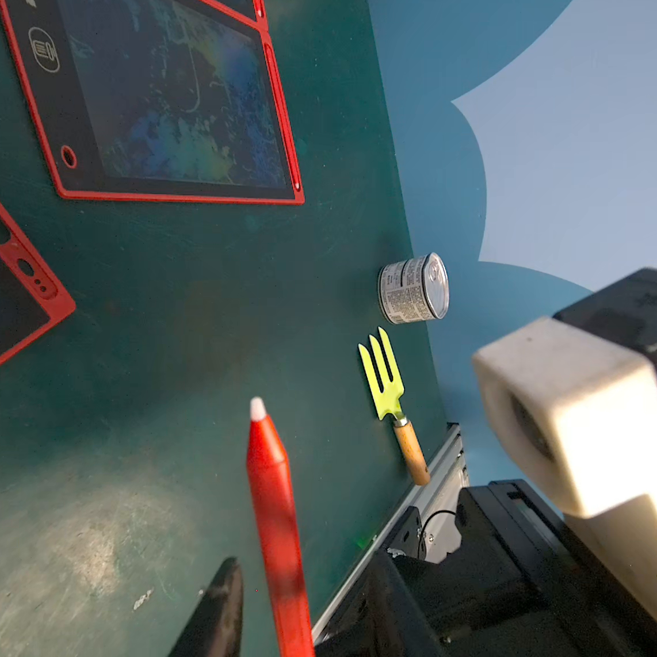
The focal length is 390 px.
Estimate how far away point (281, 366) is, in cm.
33.0
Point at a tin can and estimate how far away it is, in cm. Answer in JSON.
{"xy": [415, 279], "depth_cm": 43.7}
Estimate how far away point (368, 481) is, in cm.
42.2
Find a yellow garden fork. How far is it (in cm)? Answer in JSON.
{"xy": [388, 396], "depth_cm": 46.0}
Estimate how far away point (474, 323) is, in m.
0.582
